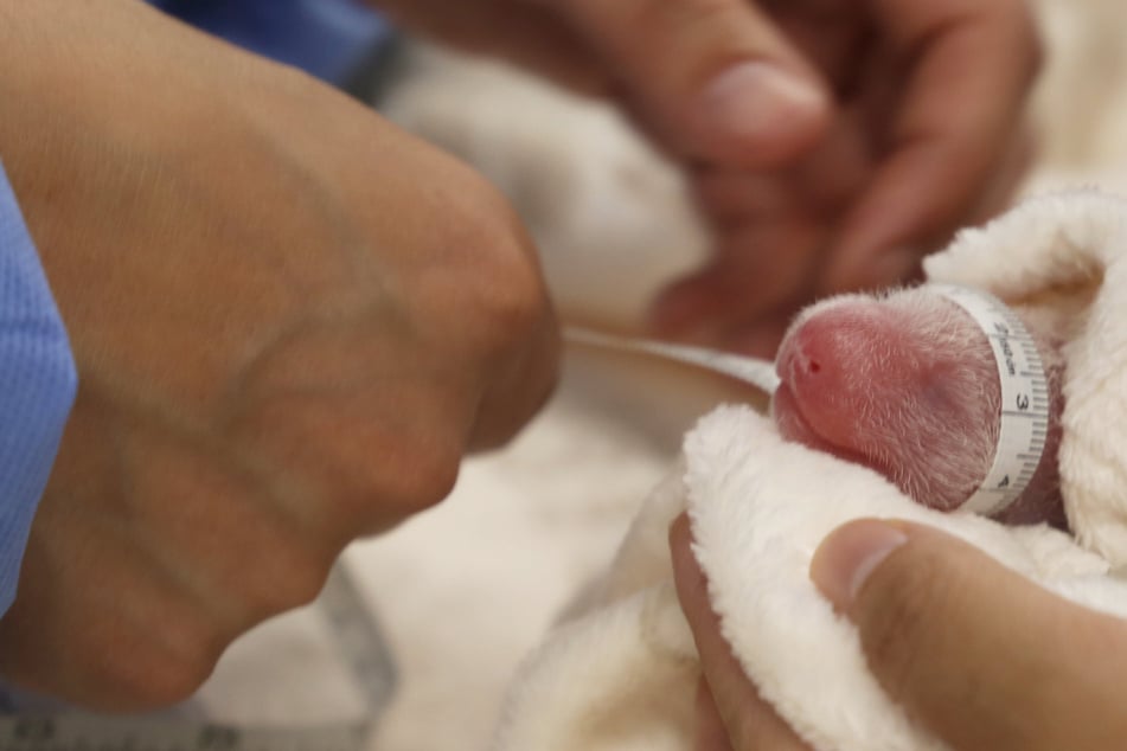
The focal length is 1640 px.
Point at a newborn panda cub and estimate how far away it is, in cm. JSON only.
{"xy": [909, 398], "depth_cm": 27.6}
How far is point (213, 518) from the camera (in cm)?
31.8
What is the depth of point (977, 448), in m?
0.274
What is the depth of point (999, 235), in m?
0.302
